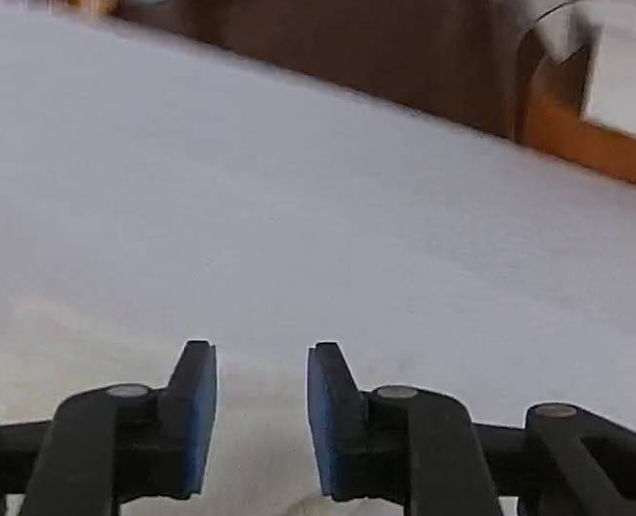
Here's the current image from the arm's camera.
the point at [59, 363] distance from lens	21.9 centimeters
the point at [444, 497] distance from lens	7.2 centimeters
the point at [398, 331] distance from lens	23.1 centimeters
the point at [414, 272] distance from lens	25.1 centimeters
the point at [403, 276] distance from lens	25.0 centimeters
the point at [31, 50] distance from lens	39.6 centimeters
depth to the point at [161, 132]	32.2 centimeters
